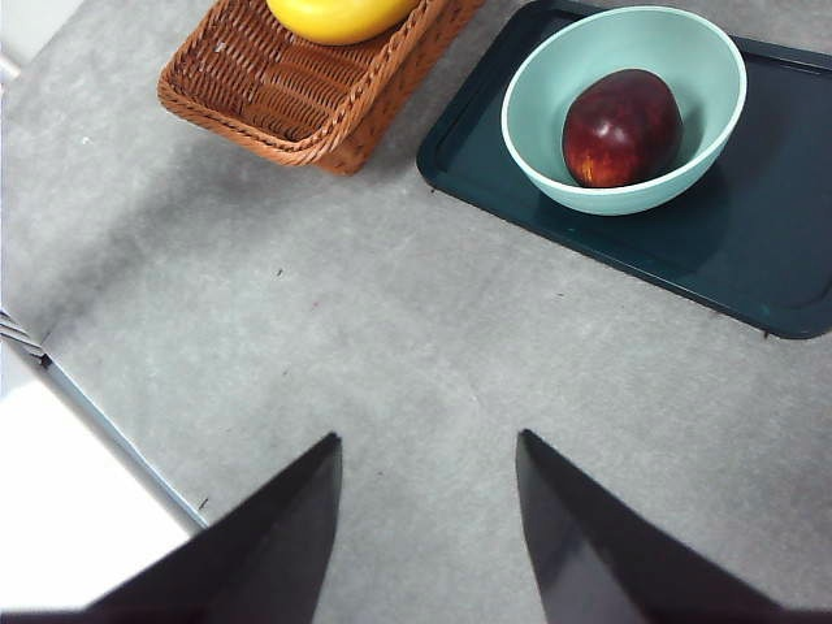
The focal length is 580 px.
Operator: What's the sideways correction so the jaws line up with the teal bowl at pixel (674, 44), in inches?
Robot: Estimate: 5.3 inches right.
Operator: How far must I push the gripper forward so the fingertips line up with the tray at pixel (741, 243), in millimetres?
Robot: Something like 195 millimetres.
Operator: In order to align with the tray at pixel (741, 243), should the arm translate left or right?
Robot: Confirmed: right.
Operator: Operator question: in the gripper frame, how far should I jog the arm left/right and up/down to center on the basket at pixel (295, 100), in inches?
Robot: It's 4.1 inches left and 2.3 inches up.
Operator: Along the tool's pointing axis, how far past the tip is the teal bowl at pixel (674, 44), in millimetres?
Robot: I'd say 250 millimetres.
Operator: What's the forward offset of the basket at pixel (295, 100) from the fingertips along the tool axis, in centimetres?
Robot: 39.0 centimetres.
